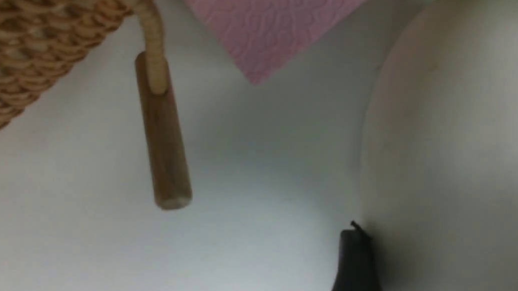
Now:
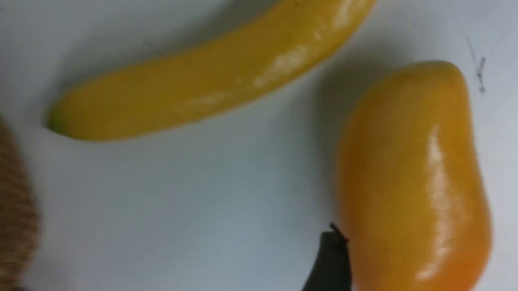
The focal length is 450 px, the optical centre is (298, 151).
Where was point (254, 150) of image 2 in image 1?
out of view
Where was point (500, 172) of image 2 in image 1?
out of view
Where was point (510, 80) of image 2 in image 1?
out of view
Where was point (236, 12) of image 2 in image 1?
out of view
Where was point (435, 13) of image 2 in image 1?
out of view
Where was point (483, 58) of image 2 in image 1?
out of view
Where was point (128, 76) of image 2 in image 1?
out of view
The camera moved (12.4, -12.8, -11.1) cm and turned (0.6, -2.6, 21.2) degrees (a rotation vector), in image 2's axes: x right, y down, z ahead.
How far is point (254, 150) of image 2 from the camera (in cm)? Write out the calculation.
In image 1: out of view, so can't triangulate
Depth by eye ≈ 22.7 cm
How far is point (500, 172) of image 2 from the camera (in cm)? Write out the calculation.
In image 1: out of view, so can't triangulate
Depth by eye ≈ 22.9 cm
